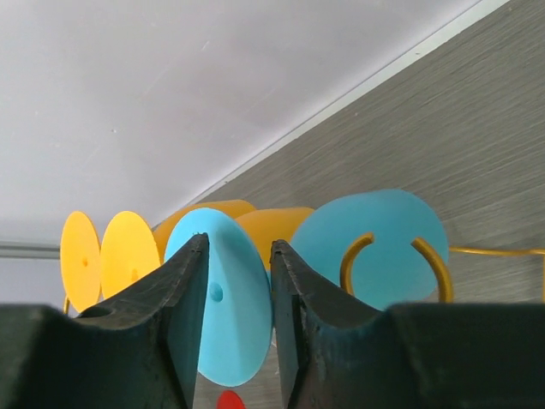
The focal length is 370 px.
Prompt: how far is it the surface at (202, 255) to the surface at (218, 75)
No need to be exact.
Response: 390 mm

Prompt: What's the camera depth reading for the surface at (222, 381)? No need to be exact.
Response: 152 mm

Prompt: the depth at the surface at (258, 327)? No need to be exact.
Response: 142 mm

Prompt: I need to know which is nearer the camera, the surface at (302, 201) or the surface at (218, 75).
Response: the surface at (218, 75)

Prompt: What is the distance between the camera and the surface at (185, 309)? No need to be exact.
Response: 83 mm

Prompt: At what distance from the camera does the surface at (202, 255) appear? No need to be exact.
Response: 124 mm

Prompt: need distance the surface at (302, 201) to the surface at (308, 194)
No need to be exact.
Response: 16 mm

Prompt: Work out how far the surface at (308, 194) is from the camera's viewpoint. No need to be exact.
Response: 563 mm

